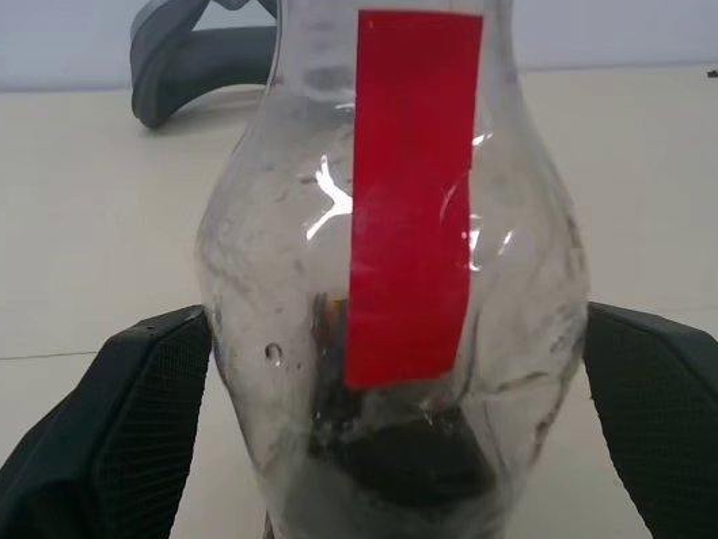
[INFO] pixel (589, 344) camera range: 9.2cm.
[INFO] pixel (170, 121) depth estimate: 41.3cm.
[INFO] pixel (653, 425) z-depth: 7.6cm.
